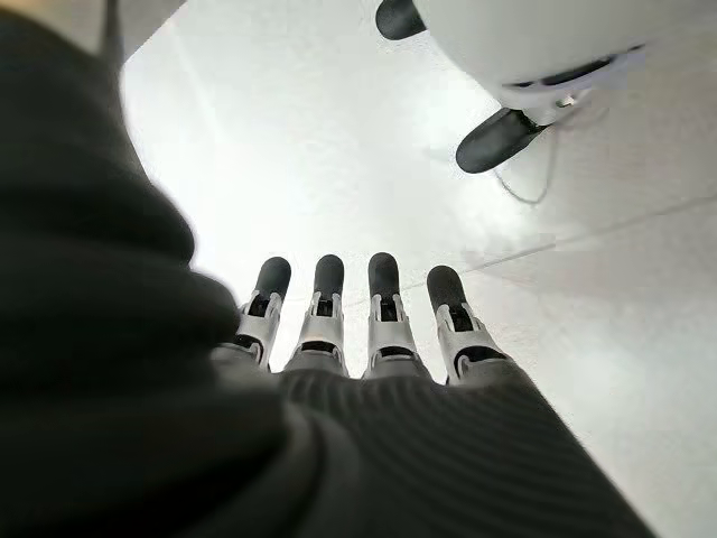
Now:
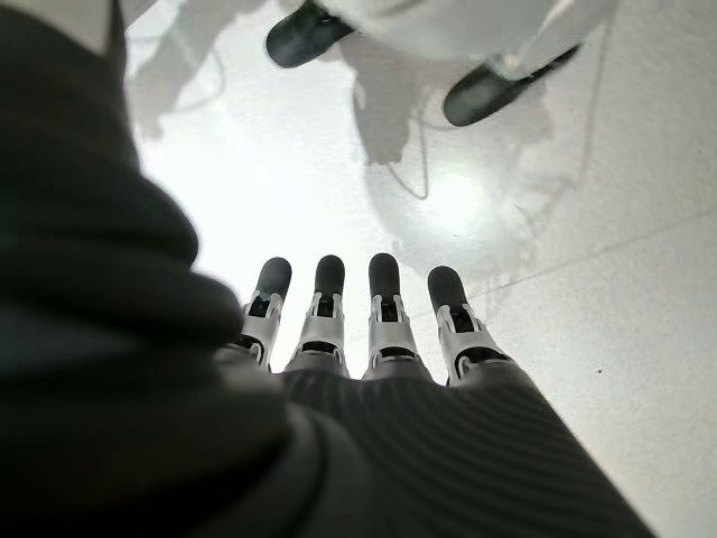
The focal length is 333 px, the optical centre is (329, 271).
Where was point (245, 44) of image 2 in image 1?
[258, 64]
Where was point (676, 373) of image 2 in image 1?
[619, 391]
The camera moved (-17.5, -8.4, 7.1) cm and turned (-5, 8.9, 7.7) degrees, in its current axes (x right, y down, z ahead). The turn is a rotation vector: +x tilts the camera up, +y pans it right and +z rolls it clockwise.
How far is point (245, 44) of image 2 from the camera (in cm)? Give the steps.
Match in image 1: (258, 64)
Lens distortion: small
With the camera's turn undone = (258, 64) rotated by (5, -8.9, -7.7) degrees = (162, 25)
Parallax in x = 162 - 245 = -83 px
Pixels from centre = 162 - 329 = -167 px
Depth = (focal length * move right - pixels from centre * move ahead) / parallax = (333 * (-17.5) - (-167) * 7.1) / (-83) = (-5827.5 - (-1185.7)) / (-83) = -4641.8 / (-83) = 55.9 cm
